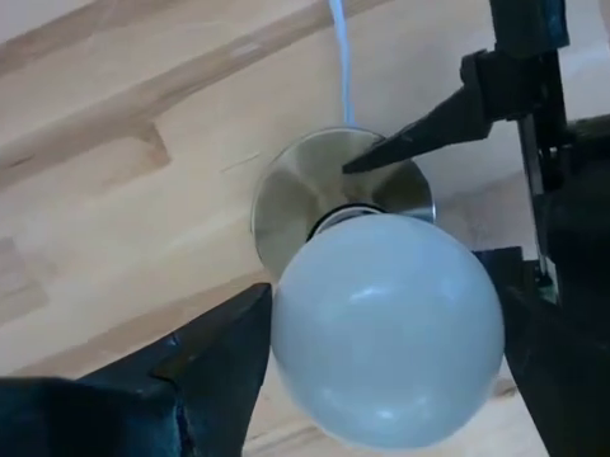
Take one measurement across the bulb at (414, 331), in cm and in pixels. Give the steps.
True size ≈ 5.4 cm
Opposite edges: (273, 331), (502, 331)
Size in the image = 502 − 273 = 229 px
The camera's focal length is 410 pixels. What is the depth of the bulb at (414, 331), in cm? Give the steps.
Distance = focal length × true size ÷ size in the image = 410 × 5.4 ÷ 229 = 9.7 cm
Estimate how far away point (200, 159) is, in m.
0.225
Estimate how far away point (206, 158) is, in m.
0.225
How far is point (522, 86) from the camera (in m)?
0.142
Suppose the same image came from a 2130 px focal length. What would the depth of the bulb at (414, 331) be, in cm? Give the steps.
Distance = focal length × true size ÷ size in the image = 2130 × 5.4 ÷ 229 = 50.2 cm
